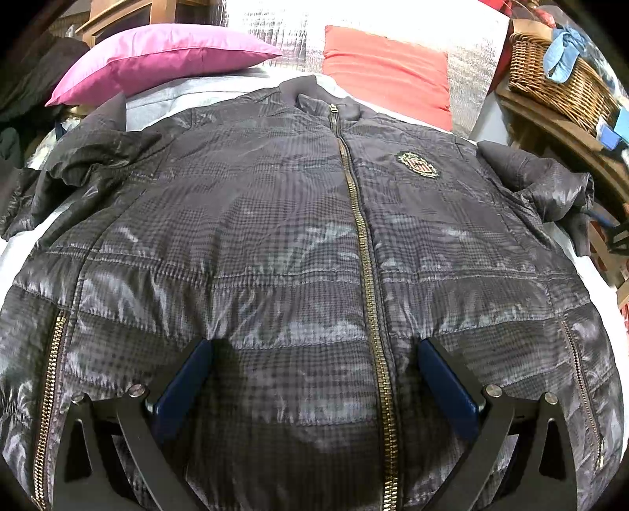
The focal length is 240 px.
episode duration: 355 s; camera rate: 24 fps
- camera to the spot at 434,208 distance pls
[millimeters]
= 175
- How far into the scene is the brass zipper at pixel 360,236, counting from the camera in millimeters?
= 143
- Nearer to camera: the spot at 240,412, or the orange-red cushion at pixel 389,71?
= spot at 240,412
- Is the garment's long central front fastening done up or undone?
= Done up
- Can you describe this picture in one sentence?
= Two black gripper jaws reach over a dark quilted jacket spread out on a bed, with pillows and a wicker basket behind it.
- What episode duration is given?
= 355 s
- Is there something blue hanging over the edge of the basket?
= Yes, a blue cloth-like item hangs over the basket's rim.
